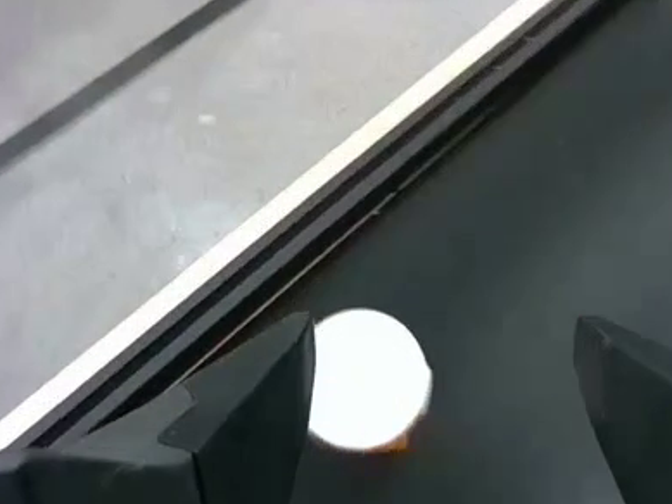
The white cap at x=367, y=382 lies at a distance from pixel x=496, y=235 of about 12 centimetres.
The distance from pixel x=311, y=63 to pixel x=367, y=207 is 123 centimetres.
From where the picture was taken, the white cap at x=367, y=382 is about 19 centimetres away.
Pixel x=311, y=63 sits 142 centimetres from the camera.
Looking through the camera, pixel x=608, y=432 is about 9 centimetres away.
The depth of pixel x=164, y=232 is 126 centimetres.
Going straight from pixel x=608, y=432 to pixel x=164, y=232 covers 124 centimetres.
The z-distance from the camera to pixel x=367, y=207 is 28 centimetres.
